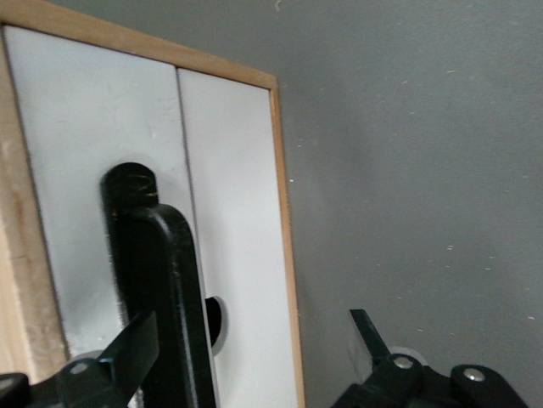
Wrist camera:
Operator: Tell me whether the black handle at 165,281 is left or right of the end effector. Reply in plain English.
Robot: Going by the photo, left.
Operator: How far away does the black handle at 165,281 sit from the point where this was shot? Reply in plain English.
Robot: That's 5.7 inches.
